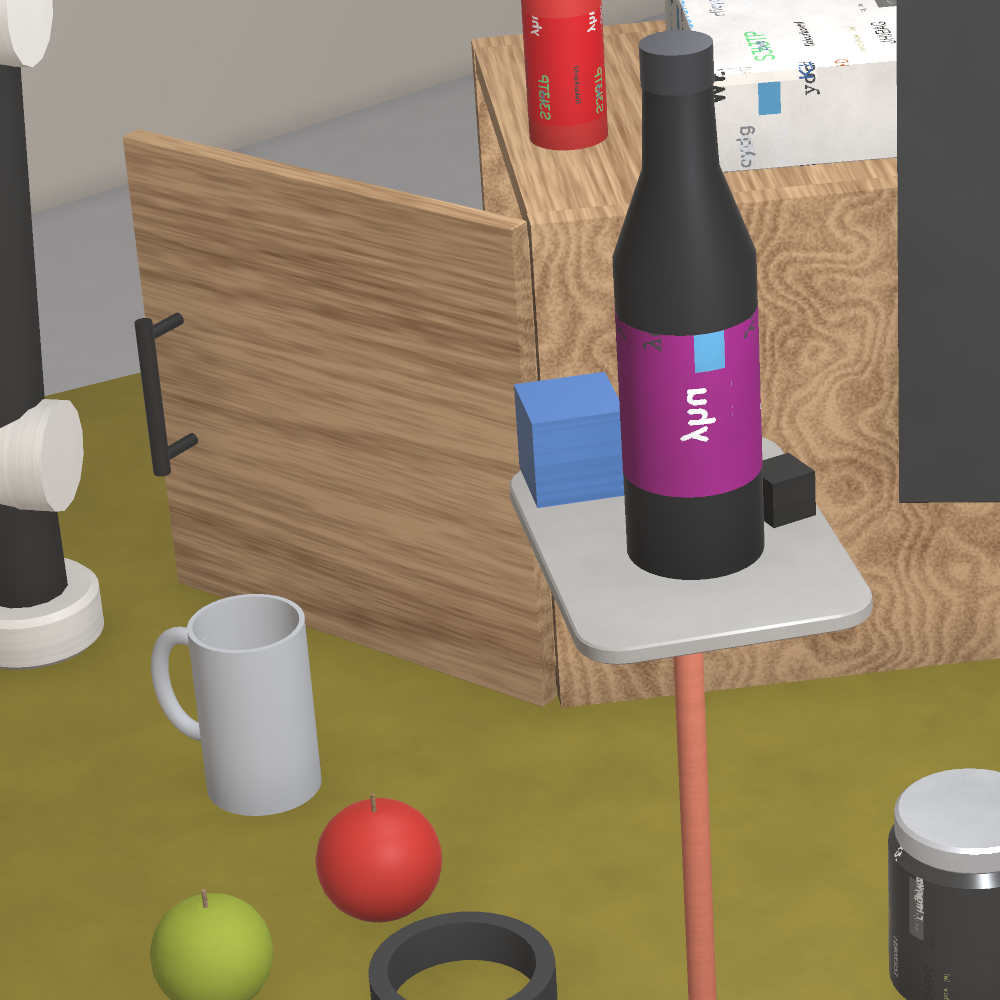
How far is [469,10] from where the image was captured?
524.5cm

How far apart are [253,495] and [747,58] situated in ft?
1.375

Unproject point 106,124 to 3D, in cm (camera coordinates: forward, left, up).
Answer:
(489.3, 60.2, 57.5)

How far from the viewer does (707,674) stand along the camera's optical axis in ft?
6.185

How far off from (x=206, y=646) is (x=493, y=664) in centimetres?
20.6

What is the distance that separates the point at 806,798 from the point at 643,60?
61.7cm

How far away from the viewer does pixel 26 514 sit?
193.5cm

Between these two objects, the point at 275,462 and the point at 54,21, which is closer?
the point at 275,462

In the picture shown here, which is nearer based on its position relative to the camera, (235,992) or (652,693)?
(235,992)

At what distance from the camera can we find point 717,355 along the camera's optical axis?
131.9cm

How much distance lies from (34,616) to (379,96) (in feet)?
10.904

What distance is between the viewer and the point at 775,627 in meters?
1.328

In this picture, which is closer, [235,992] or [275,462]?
[235,992]

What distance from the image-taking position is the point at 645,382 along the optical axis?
1330 millimetres

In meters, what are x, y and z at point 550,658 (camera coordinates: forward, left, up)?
(1.875, -0.030, -0.093)

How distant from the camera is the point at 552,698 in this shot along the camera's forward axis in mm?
1887

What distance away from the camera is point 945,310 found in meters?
1.758
